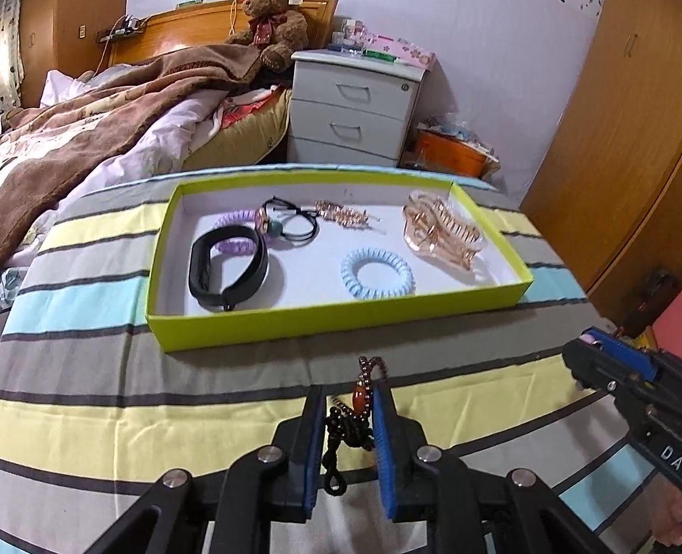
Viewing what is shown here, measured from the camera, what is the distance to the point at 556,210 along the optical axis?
0.936m

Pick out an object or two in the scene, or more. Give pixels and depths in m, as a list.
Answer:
- striped bedspread (98, 421): 0.126 m
- green tray (342, 319): 0.185 m

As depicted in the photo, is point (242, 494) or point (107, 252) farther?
point (107, 252)

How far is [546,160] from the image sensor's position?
3.580 feet

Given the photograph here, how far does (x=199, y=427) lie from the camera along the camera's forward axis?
0.140 m

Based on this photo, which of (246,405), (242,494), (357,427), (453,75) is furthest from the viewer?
(453,75)

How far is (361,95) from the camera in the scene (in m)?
0.843

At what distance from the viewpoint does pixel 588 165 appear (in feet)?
2.393

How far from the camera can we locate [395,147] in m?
0.937

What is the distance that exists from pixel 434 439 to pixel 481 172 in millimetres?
1217

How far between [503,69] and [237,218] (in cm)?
134.7

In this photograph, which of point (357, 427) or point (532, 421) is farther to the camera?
point (532, 421)

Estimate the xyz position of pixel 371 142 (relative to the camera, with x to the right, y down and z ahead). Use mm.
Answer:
(96, -438, 946)

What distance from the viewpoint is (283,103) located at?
91.6 centimetres

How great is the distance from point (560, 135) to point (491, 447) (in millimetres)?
1369

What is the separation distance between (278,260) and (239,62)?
3.339ft

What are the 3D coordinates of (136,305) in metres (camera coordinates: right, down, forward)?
(-0.144, 0.016, 0.186)

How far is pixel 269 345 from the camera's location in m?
0.183
